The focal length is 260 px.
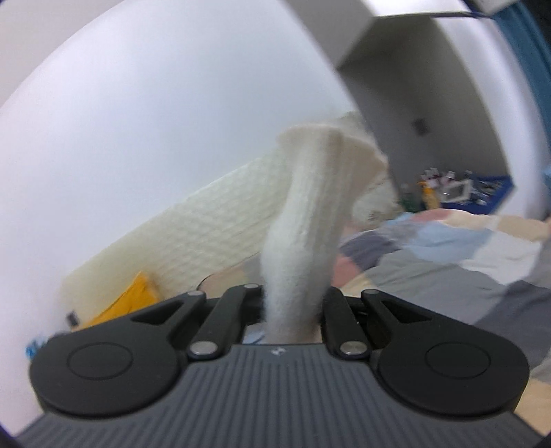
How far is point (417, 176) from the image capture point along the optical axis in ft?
3.50

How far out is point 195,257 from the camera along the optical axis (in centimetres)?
95.9

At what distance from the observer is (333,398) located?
0.135 ft

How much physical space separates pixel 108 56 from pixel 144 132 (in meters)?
0.63

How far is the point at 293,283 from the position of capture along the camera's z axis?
91mm

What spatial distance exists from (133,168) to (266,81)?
0.77m

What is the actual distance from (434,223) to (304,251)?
0.73 meters

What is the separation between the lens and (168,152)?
1.09 m

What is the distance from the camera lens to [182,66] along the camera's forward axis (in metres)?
1.08

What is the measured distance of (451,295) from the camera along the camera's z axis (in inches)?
15.80

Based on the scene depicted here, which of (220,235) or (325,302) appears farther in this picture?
(220,235)

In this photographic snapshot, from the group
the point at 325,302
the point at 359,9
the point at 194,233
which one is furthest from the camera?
the point at 194,233

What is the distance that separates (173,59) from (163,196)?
0.73 meters

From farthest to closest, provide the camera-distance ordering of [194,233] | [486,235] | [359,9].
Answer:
1. [194,233]
2. [359,9]
3. [486,235]

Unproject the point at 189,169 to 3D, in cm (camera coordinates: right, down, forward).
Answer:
(-42.2, -21.5, 110.3)

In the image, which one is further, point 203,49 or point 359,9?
point 203,49

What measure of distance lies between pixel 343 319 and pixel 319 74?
4.382 feet

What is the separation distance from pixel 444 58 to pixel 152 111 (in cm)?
138.0

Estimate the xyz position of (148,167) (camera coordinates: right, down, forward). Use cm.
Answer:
(-63.0, -23.4, 108.0)

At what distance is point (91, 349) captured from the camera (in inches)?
1.79

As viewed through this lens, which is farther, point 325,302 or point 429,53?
point 429,53

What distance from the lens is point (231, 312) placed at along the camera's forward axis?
77 mm

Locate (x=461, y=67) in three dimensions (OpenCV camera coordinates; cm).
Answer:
(75.2, -62.2, 73.2)
